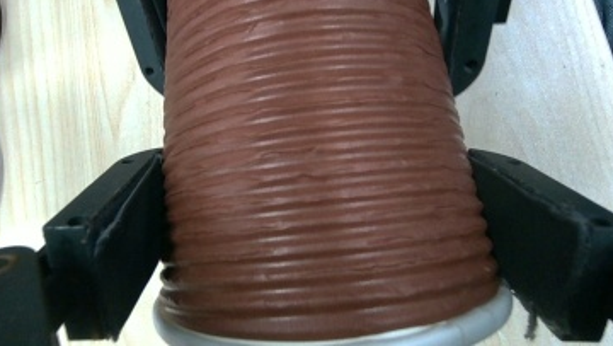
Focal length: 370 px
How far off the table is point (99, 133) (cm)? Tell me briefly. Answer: Its height is 0.0 cm.
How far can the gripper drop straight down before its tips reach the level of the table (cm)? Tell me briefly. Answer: The tips are 7.7 cm up.
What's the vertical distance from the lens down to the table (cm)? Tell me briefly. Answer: The camera is at 19.0 cm.
